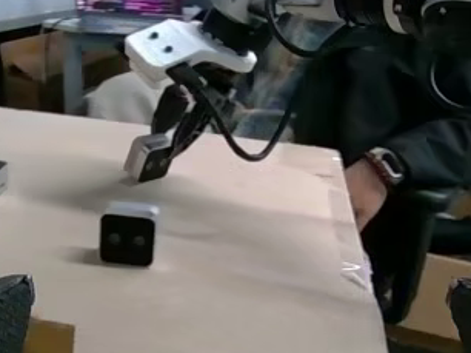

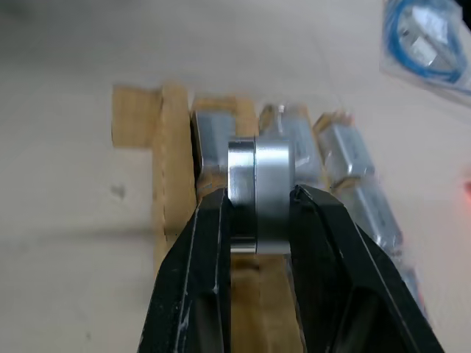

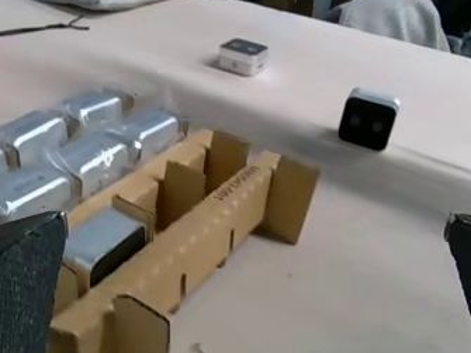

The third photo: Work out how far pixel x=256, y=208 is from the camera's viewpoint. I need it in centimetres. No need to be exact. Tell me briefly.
Roughly 31cm from the viewpoint.

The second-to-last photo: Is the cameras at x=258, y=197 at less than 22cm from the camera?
Yes

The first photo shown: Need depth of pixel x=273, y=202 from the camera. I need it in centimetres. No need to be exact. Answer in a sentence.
It's roughly 56cm from the lens.

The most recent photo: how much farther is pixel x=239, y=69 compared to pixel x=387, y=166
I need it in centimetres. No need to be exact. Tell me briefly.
Something like 12cm.

